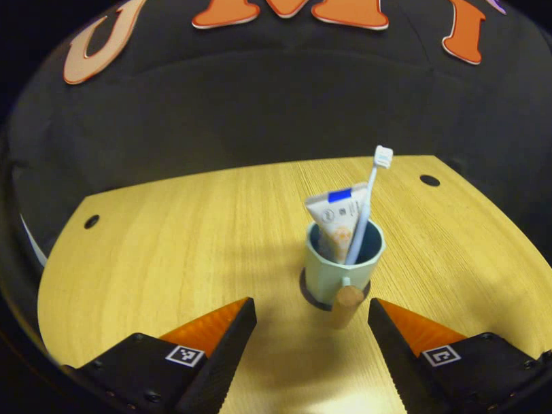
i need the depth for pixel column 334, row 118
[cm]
44 centimeters
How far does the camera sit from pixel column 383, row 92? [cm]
39 centimeters
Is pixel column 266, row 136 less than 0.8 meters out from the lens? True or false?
true
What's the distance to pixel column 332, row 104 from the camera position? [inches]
16 inches
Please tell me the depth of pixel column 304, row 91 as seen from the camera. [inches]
15 inches
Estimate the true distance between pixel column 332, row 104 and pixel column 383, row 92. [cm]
13 centimeters
